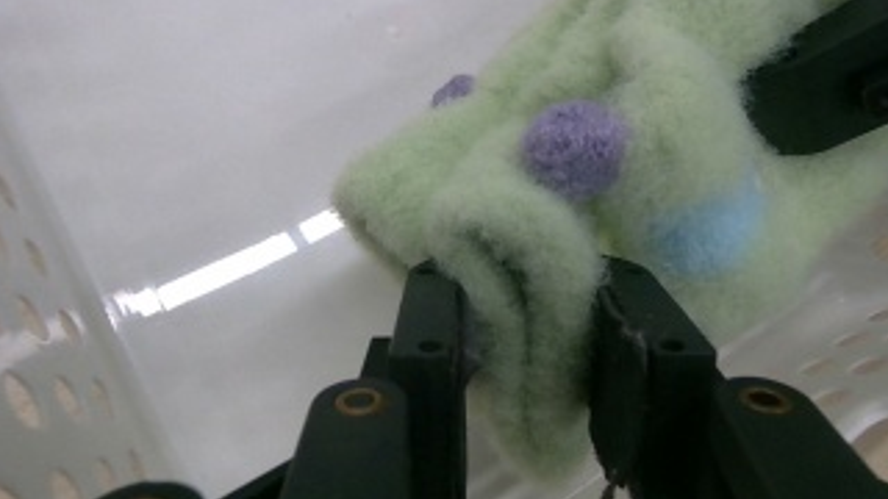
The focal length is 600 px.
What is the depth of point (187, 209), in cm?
14.5
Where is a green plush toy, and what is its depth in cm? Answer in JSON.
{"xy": [586, 156], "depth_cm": 8.6}
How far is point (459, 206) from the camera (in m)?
0.09
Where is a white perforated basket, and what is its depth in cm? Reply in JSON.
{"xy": [148, 76], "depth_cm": 15.0}
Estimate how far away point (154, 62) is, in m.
0.15
